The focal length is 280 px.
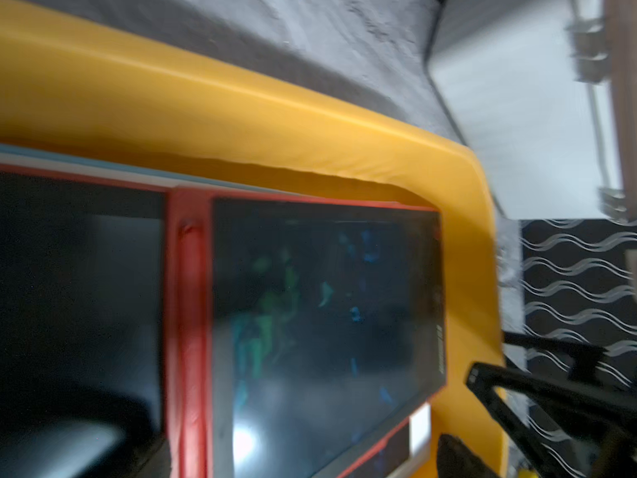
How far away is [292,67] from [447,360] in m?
0.235

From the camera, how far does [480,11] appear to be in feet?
0.815

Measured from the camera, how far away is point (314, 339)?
0.136 m

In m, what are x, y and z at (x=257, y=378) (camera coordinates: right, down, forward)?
(-0.025, 0.052, 0.113)

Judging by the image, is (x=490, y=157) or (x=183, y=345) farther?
(x=490, y=157)

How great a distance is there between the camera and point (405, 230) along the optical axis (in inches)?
7.43

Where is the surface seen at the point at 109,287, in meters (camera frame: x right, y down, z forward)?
(-0.063, 0.014, 0.082)

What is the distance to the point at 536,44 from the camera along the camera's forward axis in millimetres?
221

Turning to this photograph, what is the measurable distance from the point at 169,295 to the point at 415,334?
164mm

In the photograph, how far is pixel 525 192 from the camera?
1.190 ft

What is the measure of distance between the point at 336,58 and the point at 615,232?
637 mm

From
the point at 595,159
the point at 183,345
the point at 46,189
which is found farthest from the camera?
the point at 595,159

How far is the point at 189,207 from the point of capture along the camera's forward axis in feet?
0.313

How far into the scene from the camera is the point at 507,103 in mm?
270

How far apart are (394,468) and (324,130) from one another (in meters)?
0.196

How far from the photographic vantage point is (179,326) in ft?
0.305

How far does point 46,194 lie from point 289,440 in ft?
0.406

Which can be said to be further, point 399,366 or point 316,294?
point 399,366

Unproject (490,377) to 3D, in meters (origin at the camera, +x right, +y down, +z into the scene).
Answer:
(0.113, 0.085, 0.192)

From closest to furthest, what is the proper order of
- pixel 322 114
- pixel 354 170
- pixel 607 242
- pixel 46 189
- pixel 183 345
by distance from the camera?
pixel 46 189 → pixel 183 345 → pixel 322 114 → pixel 354 170 → pixel 607 242

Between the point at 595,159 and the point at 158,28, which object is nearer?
the point at 158,28

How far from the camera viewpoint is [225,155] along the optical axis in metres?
0.124

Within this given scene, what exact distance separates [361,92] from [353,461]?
22.7 centimetres
